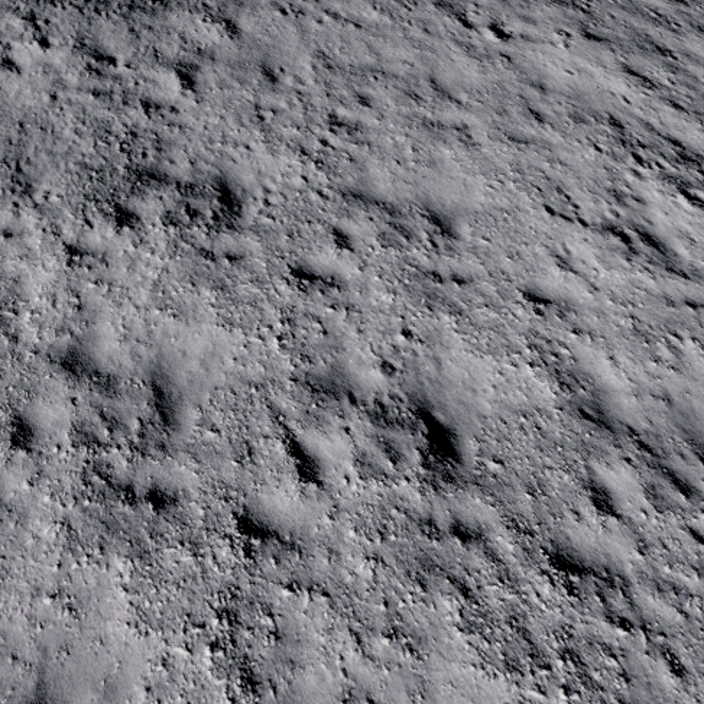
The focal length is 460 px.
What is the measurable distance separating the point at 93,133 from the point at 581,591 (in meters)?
11.9

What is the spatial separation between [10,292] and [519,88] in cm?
1147

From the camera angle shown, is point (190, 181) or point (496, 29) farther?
point (496, 29)

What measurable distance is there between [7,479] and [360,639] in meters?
5.15

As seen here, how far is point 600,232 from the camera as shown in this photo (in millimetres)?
8698

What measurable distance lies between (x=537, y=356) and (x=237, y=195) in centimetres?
628

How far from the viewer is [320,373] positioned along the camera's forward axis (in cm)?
736

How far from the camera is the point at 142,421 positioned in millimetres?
6970

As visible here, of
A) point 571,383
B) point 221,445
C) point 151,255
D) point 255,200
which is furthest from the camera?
point 255,200

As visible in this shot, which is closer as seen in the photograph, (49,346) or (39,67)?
(49,346)

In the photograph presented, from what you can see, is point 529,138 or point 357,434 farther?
point 529,138

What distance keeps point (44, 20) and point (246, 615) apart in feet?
47.4

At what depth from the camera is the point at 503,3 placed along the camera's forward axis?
12.1 metres

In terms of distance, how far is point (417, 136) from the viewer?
9727 mm

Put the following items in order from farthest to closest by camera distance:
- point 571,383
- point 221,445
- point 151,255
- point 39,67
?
point 39,67 > point 151,255 > point 571,383 > point 221,445

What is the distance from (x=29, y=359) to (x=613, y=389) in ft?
30.2

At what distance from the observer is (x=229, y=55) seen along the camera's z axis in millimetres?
10809

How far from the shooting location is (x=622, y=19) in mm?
11941

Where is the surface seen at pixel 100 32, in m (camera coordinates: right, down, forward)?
(-6.37, -8.11, 11.09)

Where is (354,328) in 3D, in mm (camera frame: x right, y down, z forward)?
(54, -414, 7703)

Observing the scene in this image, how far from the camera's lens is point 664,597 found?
6108mm

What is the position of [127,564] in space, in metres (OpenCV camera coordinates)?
(-2.83, 2.65, 6.17)

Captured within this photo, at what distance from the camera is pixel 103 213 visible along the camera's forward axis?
28.3ft
